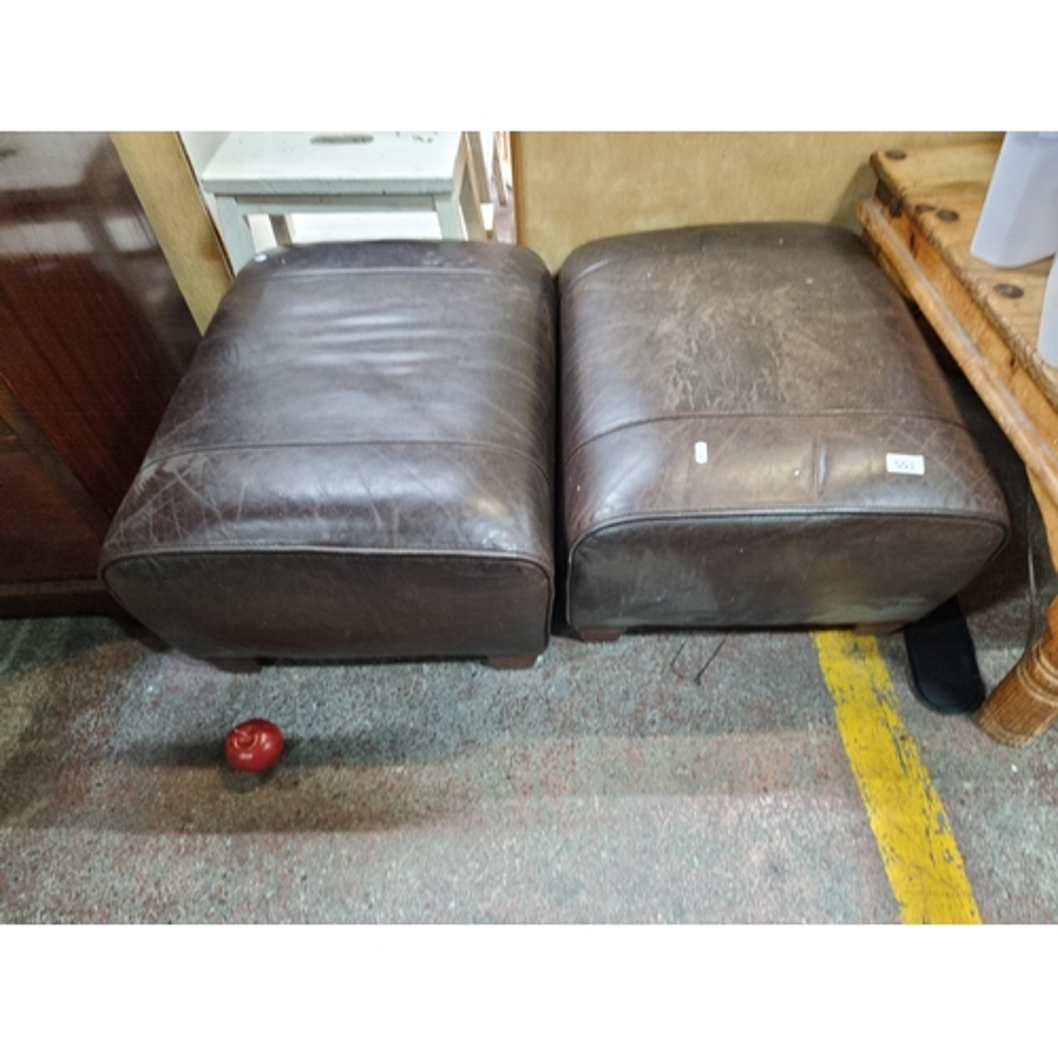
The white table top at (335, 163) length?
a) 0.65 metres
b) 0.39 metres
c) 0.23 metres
b
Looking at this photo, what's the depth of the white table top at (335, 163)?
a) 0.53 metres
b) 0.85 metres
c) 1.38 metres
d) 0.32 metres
c
